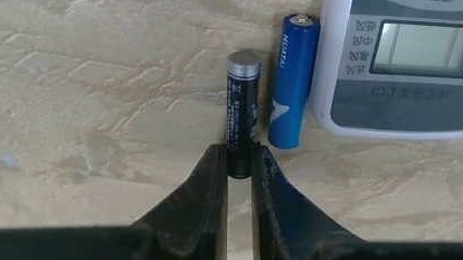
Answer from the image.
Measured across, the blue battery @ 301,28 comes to 1.1 cm.
